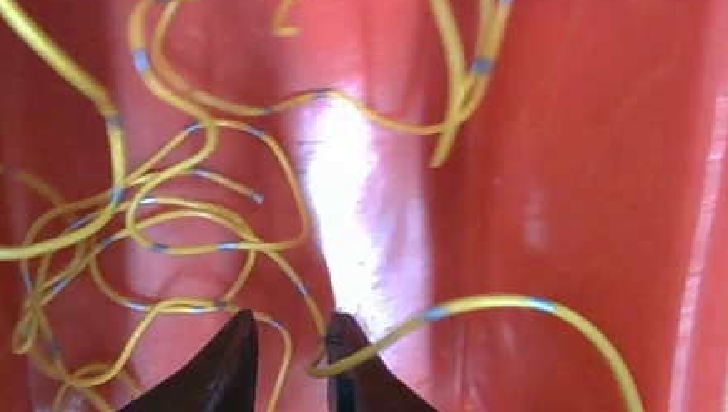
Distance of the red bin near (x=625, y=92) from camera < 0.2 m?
yes
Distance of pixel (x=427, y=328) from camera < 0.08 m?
no
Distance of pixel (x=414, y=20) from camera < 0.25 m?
yes
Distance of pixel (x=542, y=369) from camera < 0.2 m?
yes
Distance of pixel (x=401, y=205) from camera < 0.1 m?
no
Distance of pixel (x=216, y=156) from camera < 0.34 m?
yes
